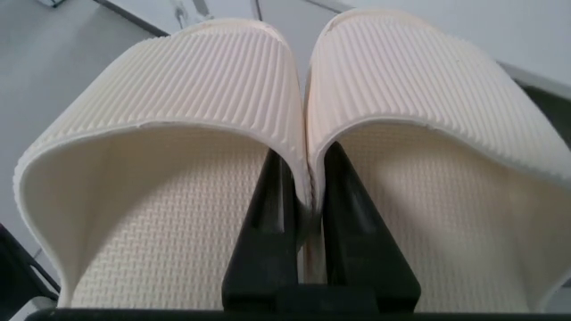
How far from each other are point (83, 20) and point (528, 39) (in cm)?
201.4

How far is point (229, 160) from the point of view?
13.1 centimetres

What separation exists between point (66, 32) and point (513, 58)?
2.007 meters

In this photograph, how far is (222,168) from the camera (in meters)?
0.129

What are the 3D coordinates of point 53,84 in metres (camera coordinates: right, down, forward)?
(-1.167, -0.379, 1.487)

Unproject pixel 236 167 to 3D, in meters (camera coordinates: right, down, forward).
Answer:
(-0.020, 0.004, 0.128)

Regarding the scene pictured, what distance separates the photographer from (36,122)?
4.653 feet

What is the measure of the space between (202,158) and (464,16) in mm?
249

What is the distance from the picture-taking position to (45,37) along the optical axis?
156.8cm

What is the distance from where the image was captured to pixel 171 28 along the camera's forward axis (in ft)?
4.509

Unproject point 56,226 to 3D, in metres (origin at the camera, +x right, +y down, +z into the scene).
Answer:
(-0.083, 0.025, 0.107)

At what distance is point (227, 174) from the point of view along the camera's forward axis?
0.127 metres

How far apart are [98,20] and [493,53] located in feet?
6.464

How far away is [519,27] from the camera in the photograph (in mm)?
233

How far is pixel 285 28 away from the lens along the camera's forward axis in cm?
36.0

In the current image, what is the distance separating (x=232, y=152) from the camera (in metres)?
0.134
